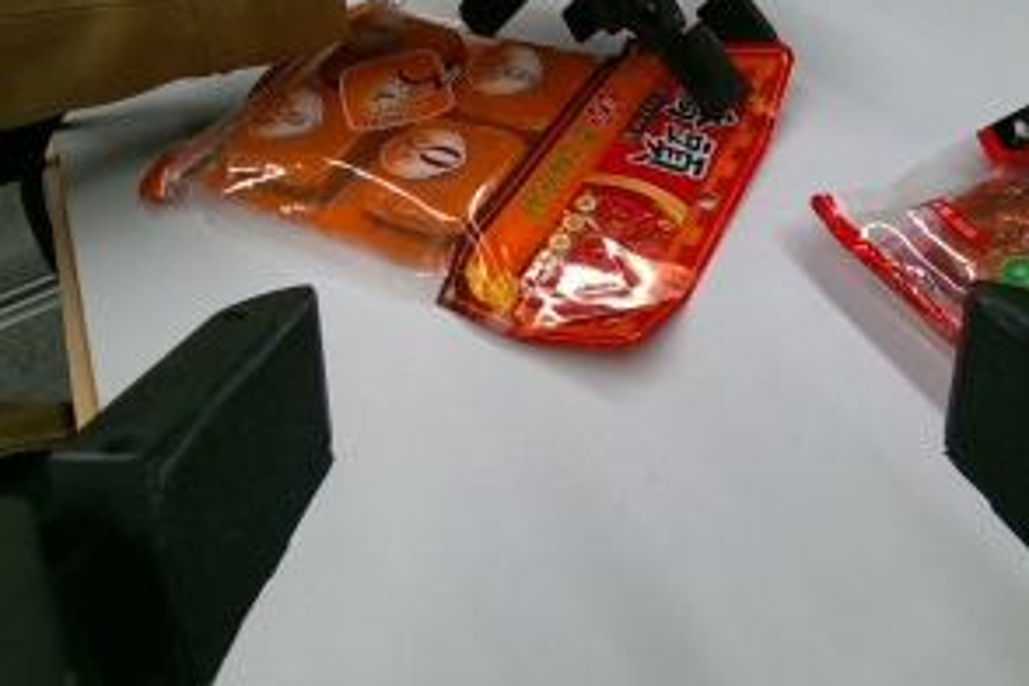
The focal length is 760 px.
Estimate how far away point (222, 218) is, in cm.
34.2
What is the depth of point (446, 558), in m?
0.225
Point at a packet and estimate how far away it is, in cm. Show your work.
Location: (512, 162)
Edge pixels: (200, 136), (735, 202)
Size in pixels = sqrt((735 - 200)^2 + (202 - 136)^2) = 539 px
True size ≈ 25.0 cm
Depth = focal length * true size / size in pixels = 760 * 25.0 / 539 = 35.3 cm
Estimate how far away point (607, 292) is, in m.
0.282
